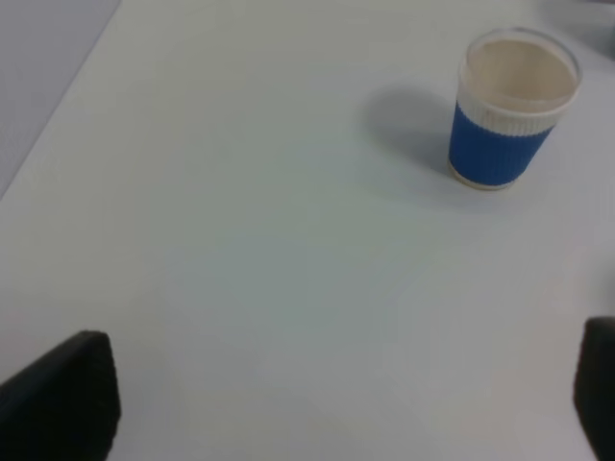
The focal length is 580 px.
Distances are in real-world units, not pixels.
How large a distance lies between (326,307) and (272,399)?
0.069 metres

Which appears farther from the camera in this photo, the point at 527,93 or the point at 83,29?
the point at 83,29

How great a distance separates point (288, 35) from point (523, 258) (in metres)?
0.284

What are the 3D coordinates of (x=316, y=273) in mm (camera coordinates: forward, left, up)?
(389, -2, -26)

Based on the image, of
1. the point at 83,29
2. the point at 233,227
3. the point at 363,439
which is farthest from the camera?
the point at 83,29

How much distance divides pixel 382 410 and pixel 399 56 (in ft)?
1.012

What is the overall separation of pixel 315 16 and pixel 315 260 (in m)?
0.258

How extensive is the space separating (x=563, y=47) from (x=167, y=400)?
323 mm

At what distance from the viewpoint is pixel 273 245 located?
40.1cm

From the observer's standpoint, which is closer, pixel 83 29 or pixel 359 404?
pixel 359 404

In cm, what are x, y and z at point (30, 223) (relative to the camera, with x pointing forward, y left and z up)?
(40.7, 19.5, 0.7)

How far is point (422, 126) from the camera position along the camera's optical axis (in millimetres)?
461

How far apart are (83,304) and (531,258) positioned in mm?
294

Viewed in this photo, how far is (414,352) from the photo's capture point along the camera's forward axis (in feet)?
1.166

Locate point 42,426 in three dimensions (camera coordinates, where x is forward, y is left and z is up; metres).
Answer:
(0.096, 0.044, -0.031)

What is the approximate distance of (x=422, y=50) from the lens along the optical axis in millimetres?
508

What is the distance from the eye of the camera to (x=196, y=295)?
376mm

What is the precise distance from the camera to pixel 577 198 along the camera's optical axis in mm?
422

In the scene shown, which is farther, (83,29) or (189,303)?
(83,29)

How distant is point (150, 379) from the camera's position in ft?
1.112

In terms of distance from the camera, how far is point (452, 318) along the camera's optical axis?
370 millimetres

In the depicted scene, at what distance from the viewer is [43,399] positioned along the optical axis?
0.096 metres

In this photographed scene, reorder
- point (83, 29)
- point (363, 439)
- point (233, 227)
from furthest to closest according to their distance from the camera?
1. point (83, 29)
2. point (233, 227)
3. point (363, 439)
